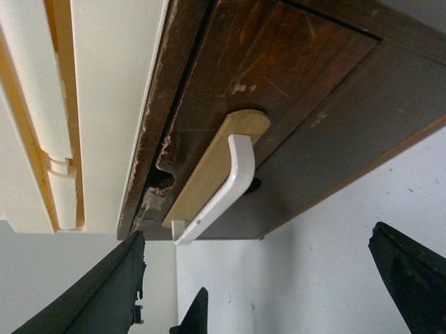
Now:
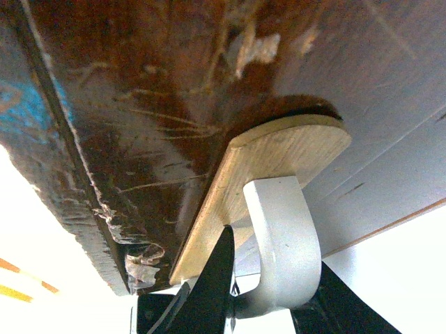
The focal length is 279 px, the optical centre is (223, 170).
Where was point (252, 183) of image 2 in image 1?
[232, 135]
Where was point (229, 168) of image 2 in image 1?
[225, 127]
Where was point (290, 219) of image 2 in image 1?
[246, 150]
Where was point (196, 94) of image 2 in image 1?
[220, 97]
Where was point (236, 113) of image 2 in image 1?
[231, 107]
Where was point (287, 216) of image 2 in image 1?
[245, 149]
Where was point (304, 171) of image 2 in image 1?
[254, 134]
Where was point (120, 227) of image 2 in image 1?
[166, 153]
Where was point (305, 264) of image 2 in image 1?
[249, 167]
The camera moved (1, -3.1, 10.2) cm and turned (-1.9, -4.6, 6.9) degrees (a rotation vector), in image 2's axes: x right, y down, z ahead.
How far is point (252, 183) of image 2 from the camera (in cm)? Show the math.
Same point in image 1: (232, 135)
Lens distortion: small
Without the rotation = (232, 135) rotated by (1.9, 4.6, -6.9) degrees = (250, 123)
Parallax in y = 123 − 183 = -60 px
Pixels from centre = 123 − 170 = -47 px
Depth = (focal length × move down − pixels from centre × move ahead) ÷ parallax = (279 × (-3.1) − (-47) × 10.2) ÷ (-60) = (-864.9 − (-479.4)) ÷ (-60) = -385.5 ÷ (-60) = 6.4 cm
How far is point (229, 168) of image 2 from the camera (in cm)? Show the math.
Same point in image 1: (225, 127)
Lens distortion: small
Without the rotation = (225, 127) rotated by (1.9, 4.6, -6.9) degrees = (242, 116)
Parallax in y = 116 − 168 = -52 px
Pixels from centre = 116 − 170 = -54 px
Depth = (focal length × move down − pixels from centre × move ahead) ÷ parallax = (279 × (-3.1) − (-54) × 10.2) ÷ (-52) = (-864.9 − (-550.8)) ÷ (-52) = -314.1 ÷ (-52) = 6.0 cm
